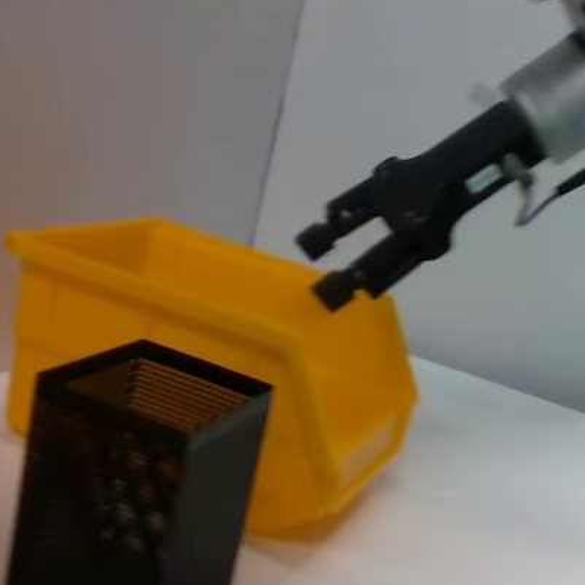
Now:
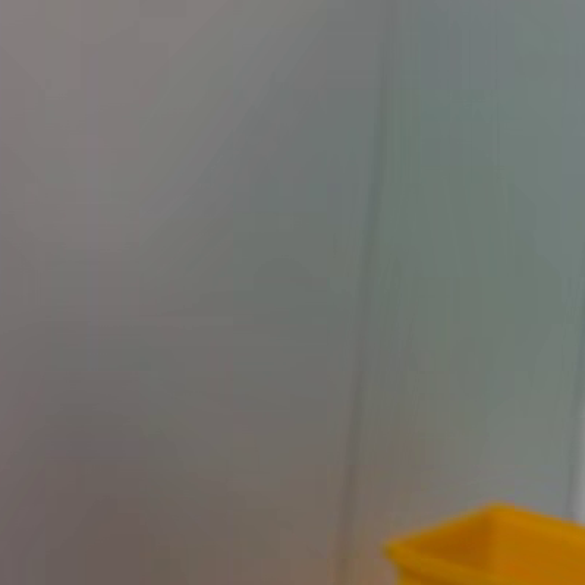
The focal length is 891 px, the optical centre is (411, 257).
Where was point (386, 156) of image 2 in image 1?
out of view
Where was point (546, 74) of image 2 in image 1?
out of view
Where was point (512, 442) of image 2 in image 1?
[186, 165]
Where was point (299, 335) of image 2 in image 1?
out of view
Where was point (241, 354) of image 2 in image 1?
out of view
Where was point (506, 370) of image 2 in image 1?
[188, 82]
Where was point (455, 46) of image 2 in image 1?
out of view
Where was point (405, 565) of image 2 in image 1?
[25, 253]
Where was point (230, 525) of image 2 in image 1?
out of view
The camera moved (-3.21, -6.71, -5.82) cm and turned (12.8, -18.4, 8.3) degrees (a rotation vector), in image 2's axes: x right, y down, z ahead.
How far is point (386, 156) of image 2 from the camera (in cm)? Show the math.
Match in image 1: out of view, so can't triangulate
Estimated depth ≈ 62.5 cm
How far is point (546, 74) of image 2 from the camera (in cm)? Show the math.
Match in image 1: out of view, so can't triangulate
Estimated depth ≈ 81.4 cm
